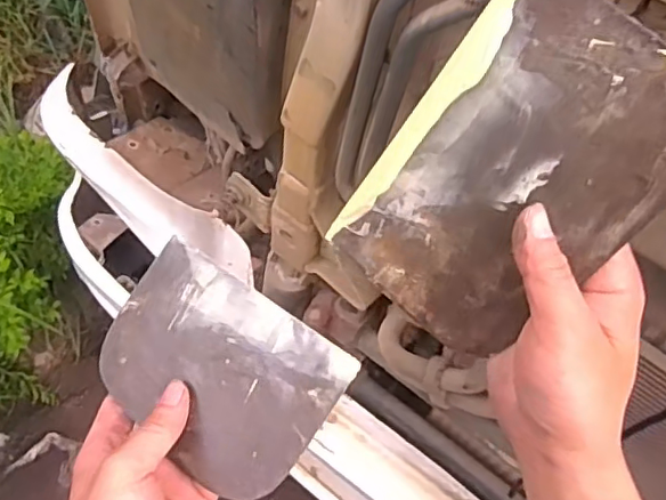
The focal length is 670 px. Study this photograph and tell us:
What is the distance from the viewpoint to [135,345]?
419mm

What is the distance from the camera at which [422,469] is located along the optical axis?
3.685 ft

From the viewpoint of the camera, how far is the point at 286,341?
382mm

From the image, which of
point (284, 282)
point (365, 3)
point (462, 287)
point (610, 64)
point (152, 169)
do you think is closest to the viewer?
point (610, 64)

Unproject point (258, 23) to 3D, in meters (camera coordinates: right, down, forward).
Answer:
(-0.077, -0.232, 0.667)

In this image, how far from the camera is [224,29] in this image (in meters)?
0.70

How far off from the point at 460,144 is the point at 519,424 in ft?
0.46

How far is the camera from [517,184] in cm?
33.1

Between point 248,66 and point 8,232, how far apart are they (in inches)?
56.90

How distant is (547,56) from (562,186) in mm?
61

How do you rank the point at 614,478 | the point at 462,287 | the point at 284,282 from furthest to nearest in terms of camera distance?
the point at 284,282 > the point at 462,287 > the point at 614,478

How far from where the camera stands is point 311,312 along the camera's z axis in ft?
3.38

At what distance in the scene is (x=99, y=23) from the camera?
1012mm

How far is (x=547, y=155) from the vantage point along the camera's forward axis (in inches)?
12.56

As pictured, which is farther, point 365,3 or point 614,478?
point 365,3

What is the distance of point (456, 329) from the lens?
0.38m

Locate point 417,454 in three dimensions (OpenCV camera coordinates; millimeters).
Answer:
(135, 329, 1111)

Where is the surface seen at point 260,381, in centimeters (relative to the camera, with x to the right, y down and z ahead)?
(-4.1, 7.4, 37.9)

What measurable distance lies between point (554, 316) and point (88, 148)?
3.282ft

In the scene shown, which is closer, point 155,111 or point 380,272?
point 380,272

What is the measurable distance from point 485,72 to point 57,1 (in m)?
2.53

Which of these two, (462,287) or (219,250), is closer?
(462,287)

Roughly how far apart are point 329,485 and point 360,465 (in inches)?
9.21
